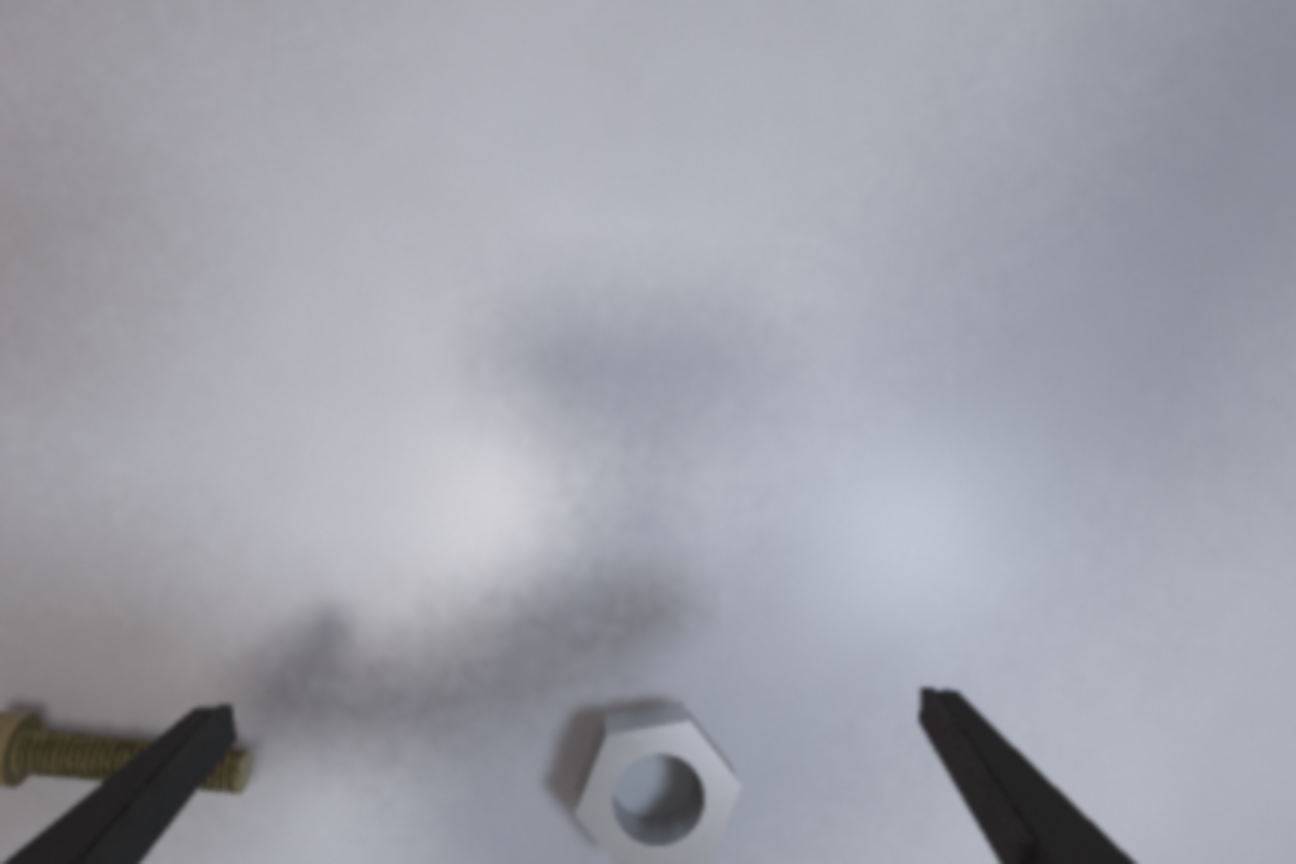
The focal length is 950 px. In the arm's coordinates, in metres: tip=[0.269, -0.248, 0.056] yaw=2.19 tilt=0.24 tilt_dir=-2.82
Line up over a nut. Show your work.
Nut: at (673, 829)
Where the gripper would land: (576, 627)
Error right in the picture ≈ 0.021 m
Error up in the picture ≈ -0.045 m
Picture right, in the arm's axes = (cos(yaw), sin(yaw)) = (cos(2.19), sin(2.19)) = (-0.580, 0.814)
Picture up, in the arm's axes = (-sin(yaw), cos(yaw)) = (-0.814, -0.580)
Move = error right · picture right + error up · picture up = 0.021 · (-0.580, 0.814) + (-0.045) · (-0.814, -0.580) = (0.024, 0.043) m
Target = tip + move = (0.269, -0.248) + (0.024, 0.043) = (0.293, -0.205) m
Length of the move = √(0.024² + 0.043²) = 0.049 m
Lined up before moving (within 0.02 m)? 0.049 ≥ 0.02, so no
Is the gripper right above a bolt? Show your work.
Bolt: at (73, 754)
Where the gripper would land: (576, 627)
Error right in the picture ≈ -0.107 m
Error up in the picture ≈ -0.021 m
Picture right, in the arm's axes = (cos(yaw), sin(yaw)) = (cos(2.19), sin(2.19)) = (-0.580, 0.814)
Picture up, in the arm's axes = (-sin(yaw), cos(yaw)) = (-0.814, -0.580)
Move = error right · picture right + error up · picture up = -0.107 · (-0.580, 0.814) + (-0.021) · (-0.814, -0.580) = (0.079, -0.075) m
Target = tip + move = (0.269, -0.248) + (0.079, -0.075) = (0.348, -0.323) m
Length of the move = √(0.079² + (-0.075)²) = 0.109 m
Lined up (within 0.02 m)? 0.109 ≥ 0.02, so no
